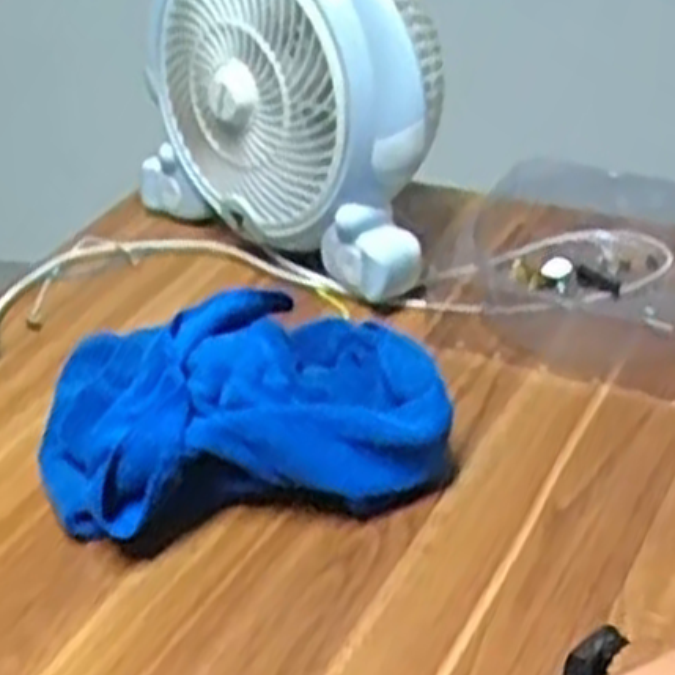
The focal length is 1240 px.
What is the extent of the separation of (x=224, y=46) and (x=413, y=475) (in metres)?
0.351

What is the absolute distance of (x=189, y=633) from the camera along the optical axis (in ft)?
1.936

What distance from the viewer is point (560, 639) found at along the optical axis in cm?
57.9

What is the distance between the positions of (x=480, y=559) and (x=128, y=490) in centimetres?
17.9

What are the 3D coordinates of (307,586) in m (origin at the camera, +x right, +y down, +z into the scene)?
(-0.015, 0.121, 0.608)

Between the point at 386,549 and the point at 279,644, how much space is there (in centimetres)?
8.0

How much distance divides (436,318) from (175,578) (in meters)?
0.260

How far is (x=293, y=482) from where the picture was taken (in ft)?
2.094

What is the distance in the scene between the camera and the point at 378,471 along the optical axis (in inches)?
25.34

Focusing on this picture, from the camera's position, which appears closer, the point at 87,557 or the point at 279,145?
the point at 87,557

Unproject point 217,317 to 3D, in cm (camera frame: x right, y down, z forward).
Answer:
(-6.6, -1.1, 68.3)

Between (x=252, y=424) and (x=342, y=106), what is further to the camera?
(x=342, y=106)

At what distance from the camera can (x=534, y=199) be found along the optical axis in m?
0.977

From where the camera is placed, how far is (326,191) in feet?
2.696

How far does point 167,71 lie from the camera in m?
0.906

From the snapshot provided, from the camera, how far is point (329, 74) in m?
0.786

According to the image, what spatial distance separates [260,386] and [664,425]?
22.7cm

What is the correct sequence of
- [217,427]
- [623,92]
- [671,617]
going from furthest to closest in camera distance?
1. [623,92]
2. [217,427]
3. [671,617]

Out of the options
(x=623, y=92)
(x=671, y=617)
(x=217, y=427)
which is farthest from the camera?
(x=623, y=92)

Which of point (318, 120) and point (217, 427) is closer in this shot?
point (217, 427)

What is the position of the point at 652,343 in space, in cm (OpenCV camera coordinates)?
(18.0, 0.3, 71.9)

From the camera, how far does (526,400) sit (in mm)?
727

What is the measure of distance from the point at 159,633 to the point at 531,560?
7.21 inches
